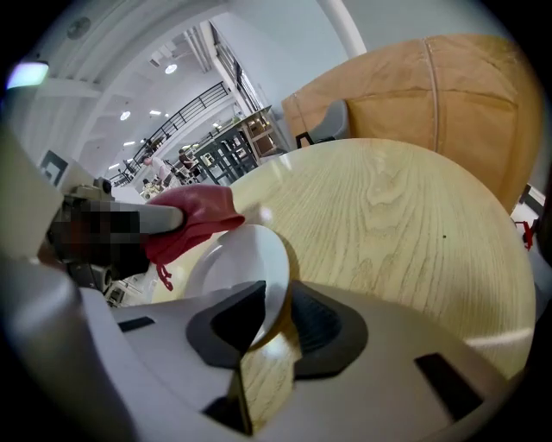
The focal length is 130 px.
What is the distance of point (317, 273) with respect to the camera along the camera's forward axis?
0.11m

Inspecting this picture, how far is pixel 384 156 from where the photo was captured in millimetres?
171

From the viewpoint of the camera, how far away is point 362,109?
21.49 inches

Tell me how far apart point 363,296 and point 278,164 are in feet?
1.09

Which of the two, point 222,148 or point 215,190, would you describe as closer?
point 215,190

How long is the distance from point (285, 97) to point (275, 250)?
6.394 ft

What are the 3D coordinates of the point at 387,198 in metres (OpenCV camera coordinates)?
(0.127, -0.021, 0.123)

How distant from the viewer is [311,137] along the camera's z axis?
1.02 metres

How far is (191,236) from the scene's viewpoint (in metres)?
0.13

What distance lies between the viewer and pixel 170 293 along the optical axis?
17.3 centimetres

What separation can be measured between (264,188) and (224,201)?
11.7cm

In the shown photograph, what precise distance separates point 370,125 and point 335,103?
0.30m

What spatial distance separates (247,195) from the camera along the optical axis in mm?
284

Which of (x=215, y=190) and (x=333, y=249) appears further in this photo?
(x=215, y=190)

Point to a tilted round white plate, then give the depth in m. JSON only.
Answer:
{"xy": [234, 276], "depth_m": 0.146}

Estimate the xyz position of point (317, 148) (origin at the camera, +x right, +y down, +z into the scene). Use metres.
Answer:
(0.102, -0.175, 0.301)

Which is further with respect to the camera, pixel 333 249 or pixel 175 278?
pixel 175 278

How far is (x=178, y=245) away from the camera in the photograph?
4.72 inches
